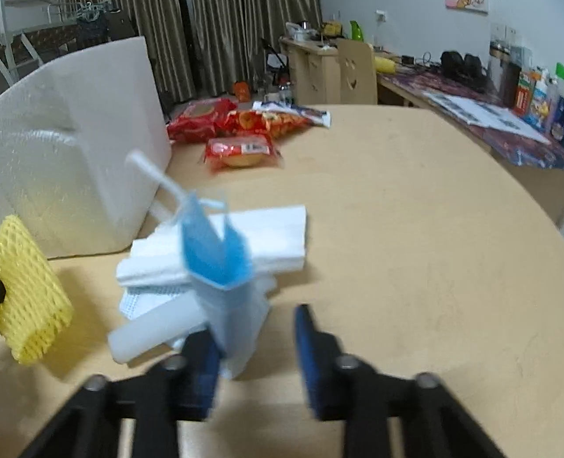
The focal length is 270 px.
The offset in depth of the surface at (396, 72) relative to the surface at (234, 383) is 0.610 m.
The camera's distance to the surface at (265, 18) comes out to 2.548 m.
From where the picture was taken, the surface at (183, 77) is about 2.939 m away.
Seen from the camera, the surface at (65, 306) lies at a depth of 0.108 m.
Relative to the camera, the surface at (210, 23) sits at a depth of 2.494 m.
The camera's distance to the surface at (151, 120) comes out to 0.240 m.
Measured point to point, the surface at (210, 23) and the surface at (65, 306) are 3.566 m apart.
